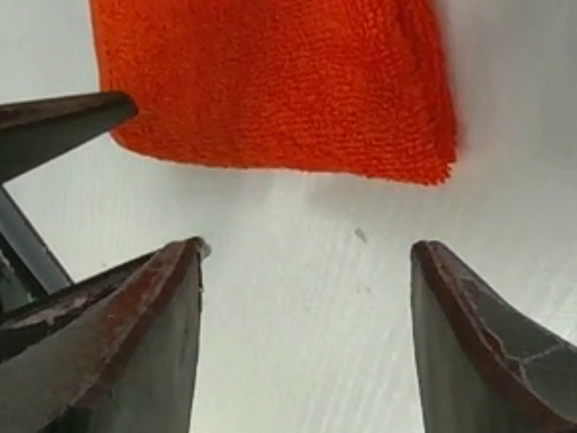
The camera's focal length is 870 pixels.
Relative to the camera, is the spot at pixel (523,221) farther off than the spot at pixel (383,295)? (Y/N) N
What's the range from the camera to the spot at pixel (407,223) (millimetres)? Looks like 203 mm.
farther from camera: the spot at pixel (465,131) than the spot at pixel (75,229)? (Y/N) N
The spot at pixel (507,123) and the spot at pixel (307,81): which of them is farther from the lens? The spot at pixel (307,81), it's more distant.
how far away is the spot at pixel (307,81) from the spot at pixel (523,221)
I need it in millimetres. roughly 59 mm
